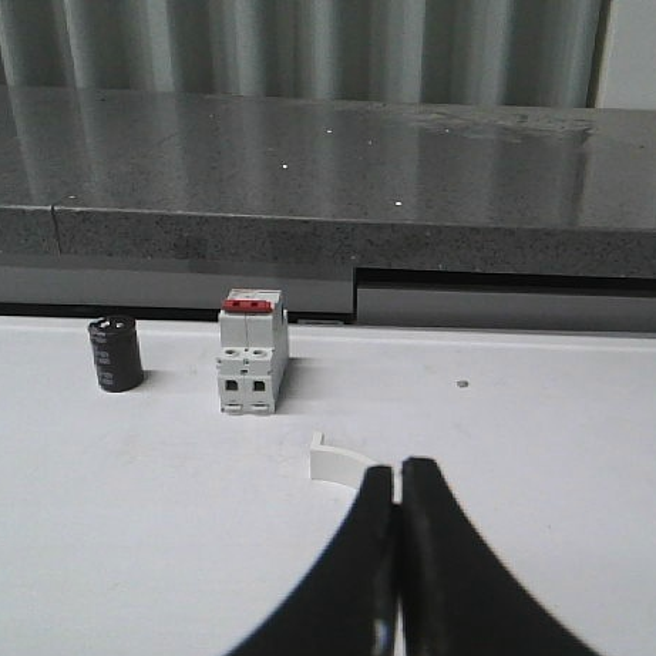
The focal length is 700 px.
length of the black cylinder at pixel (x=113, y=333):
2.0 inches
